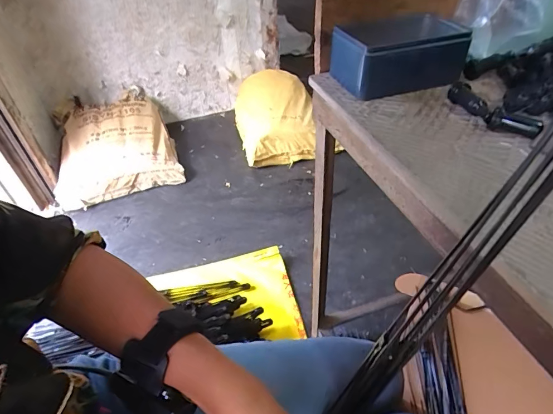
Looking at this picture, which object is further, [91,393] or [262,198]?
[262,198]

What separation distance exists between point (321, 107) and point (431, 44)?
0.152 metres

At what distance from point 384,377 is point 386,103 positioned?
1.004 ft

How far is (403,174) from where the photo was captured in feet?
1.192

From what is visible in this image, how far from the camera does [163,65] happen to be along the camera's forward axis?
1659 millimetres

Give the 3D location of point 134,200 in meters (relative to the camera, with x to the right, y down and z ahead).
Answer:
(-0.579, -0.026, 1.483)

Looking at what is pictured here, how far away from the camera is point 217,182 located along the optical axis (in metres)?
1.529

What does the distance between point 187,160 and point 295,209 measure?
1.837 feet

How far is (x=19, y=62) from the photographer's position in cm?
147.1

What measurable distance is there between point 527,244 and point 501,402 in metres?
0.758

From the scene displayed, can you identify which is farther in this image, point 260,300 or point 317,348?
point 260,300

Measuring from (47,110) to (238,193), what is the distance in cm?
94.2

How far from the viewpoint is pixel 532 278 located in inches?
9.81

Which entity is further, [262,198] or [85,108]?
[85,108]

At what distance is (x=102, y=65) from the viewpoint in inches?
62.93

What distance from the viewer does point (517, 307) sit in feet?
0.897

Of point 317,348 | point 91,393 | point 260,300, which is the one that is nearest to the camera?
point 91,393

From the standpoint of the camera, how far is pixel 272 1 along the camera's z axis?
4.995 feet

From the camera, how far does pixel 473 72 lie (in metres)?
0.487

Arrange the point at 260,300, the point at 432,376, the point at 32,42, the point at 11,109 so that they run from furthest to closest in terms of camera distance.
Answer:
the point at 32,42
the point at 11,109
the point at 260,300
the point at 432,376

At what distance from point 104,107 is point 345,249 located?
1.240 metres

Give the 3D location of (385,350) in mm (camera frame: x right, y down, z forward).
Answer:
(86, 114, 289)

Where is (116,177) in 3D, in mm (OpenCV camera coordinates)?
(-632, -116, 1442)
